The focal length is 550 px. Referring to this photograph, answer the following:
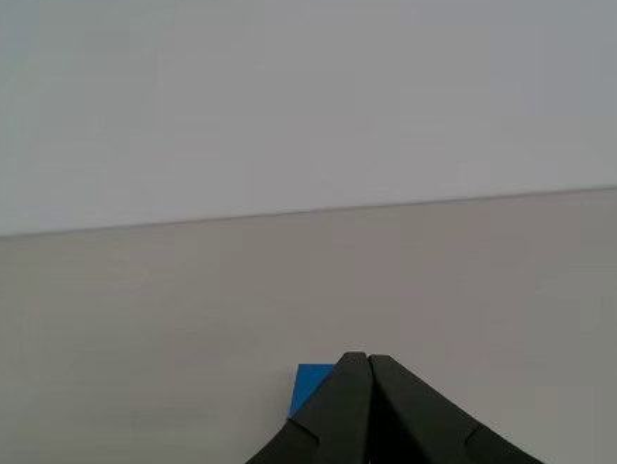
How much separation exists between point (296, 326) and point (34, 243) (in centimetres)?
32.6

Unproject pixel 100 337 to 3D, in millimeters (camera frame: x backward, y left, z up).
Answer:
(-478, 184, -94)

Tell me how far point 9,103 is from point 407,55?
0.354 m

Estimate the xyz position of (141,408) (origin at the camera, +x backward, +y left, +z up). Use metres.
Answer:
(-0.413, 0.129, -0.136)

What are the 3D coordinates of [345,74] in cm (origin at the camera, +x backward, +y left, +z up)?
(-46.5, -3.1, 13.1)

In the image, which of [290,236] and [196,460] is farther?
[290,236]

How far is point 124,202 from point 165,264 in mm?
76

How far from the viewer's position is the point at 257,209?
1.797 feet

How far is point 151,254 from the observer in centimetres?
55.5

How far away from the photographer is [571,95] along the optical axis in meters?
0.460

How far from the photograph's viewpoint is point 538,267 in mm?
467

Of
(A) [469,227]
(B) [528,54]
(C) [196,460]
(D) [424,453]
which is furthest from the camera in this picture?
(A) [469,227]

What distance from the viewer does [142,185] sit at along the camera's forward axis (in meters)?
0.541

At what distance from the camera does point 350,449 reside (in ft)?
0.210

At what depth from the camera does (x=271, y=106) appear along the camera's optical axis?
48.6cm

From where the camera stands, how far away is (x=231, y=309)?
484 millimetres

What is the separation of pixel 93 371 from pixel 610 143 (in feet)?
1.605

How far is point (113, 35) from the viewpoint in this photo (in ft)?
1.513

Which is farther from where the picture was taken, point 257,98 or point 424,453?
point 257,98

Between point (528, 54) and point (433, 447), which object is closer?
point (433, 447)

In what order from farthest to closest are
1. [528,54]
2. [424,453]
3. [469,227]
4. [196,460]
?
[469,227], [528,54], [196,460], [424,453]

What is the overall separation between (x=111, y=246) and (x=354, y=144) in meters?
0.274

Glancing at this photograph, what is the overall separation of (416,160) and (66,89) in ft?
1.038
